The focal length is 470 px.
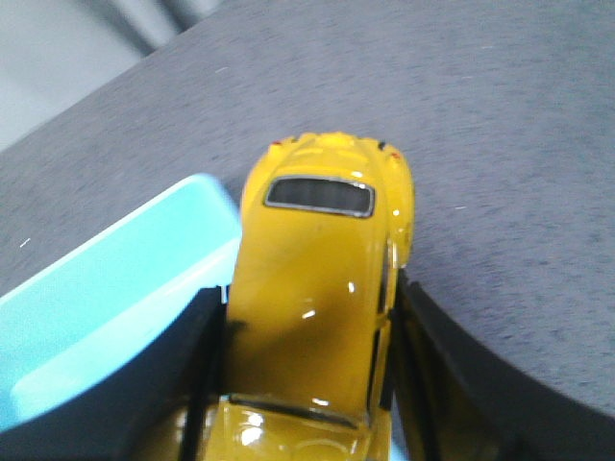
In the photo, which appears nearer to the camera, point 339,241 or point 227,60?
point 339,241

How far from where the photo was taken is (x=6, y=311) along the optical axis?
0.282 meters

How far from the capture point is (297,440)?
0.331ft

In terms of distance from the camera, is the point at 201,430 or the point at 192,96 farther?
the point at 192,96

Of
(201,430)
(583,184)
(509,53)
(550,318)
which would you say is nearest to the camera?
(201,430)

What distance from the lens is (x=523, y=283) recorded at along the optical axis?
0.339 metres

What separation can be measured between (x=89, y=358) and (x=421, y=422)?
33.5 cm

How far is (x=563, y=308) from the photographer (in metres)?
0.330

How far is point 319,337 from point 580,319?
29.3 centimetres

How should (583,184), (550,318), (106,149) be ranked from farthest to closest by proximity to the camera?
(106,149)
(583,184)
(550,318)

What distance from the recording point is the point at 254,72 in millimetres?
436

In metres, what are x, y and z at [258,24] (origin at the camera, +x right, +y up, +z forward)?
(-0.048, 0.177, 0.454)

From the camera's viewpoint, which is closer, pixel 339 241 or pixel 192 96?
pixel 339 241

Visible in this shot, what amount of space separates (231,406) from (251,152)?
12.57 inches

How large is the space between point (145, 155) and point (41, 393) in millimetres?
206

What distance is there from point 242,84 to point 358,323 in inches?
14.37

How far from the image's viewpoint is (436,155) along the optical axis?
38.2 cm

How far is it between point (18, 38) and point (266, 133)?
0.199m

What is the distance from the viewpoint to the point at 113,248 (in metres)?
0.289

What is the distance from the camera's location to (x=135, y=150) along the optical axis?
1.400 feet

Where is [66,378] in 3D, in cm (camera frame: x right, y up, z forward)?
(-18.3, -12.8, 36.0)

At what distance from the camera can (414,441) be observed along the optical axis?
0.326 feet

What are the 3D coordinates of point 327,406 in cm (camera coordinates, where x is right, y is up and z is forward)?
(0.4, -4.2, 10.1)
